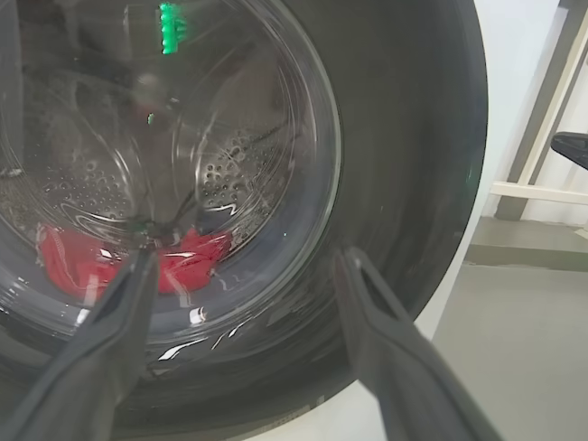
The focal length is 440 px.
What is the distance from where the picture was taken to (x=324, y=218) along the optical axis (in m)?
0.350

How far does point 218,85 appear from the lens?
34.1 cm

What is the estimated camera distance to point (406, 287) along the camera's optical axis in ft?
1.147

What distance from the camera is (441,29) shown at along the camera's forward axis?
0.275 meters

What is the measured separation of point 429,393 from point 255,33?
29.1cm

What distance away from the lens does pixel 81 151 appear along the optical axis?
1.167 feet

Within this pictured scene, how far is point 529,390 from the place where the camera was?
3.085 ft

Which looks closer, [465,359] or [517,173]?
[465,359]

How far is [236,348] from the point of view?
364 mm

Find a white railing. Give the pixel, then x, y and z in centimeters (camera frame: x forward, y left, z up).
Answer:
(565, 83), at (147.2, -86.1, 43.5)

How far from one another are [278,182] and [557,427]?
31.70 inches

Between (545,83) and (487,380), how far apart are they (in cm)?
106.5

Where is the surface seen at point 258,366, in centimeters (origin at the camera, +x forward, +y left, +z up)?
(36.0, 2.9, -12.0)

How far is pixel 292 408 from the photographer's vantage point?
1.205 feet

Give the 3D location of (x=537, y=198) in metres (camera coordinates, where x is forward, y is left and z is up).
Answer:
(1.569, -0.821, 0.073)

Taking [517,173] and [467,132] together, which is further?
[517,173]

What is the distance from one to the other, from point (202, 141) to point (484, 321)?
1.025 m

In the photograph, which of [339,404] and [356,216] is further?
[339,404]
